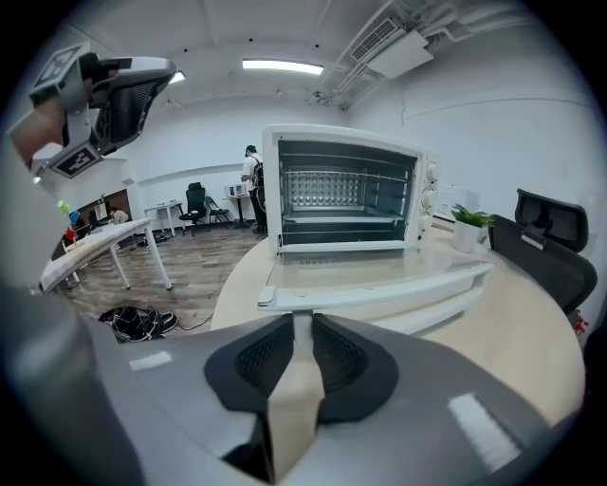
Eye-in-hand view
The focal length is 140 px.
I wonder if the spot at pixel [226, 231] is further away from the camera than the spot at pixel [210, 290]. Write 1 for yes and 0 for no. 1
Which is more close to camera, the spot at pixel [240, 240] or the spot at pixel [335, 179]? The spot at pixel [335, 179].
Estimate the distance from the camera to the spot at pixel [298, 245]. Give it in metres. 0.33 m.
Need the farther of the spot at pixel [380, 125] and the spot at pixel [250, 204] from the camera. The spot at pixel [250, 204].
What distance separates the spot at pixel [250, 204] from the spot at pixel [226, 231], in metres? 0.93 m.
